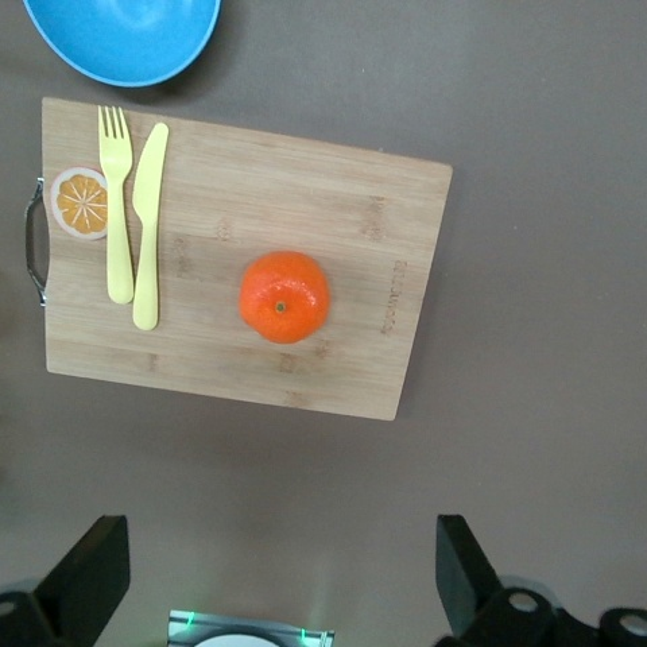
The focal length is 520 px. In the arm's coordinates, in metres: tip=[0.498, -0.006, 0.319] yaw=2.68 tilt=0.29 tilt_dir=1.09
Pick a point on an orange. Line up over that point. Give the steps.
Orange: at (285, 295)
Where the gripper would land: (304, 288)
Offset right in the image ~ -0.015 m
Offset up in the image ~ -0.005 m
Image right, in the arm's axes = (cos(yaw), sin(yaw)) = (cos(2.68), sin(2.68)) = (-0.895, 0.445)
Image up, in the arm's axes = (-sin(yaw), cos(yaw)) = (-0.445, -0.895)
Move = offset right * image right + offset up * image up = -0.015 * (-0.895, 0.445) + (-0.005) * (-0.445, -0.895) = (0.016, -0.002) m
New position = tip + move = (0.498, -0.006) + (0.016, -0.002) = (0.514, -0.008) m
Length of the move = sqrt(0.016**2 + (-0.002)**2) = 0.016 m
Lined up before the move (within 0.02 m)? 0.016 < 0.02, so yes
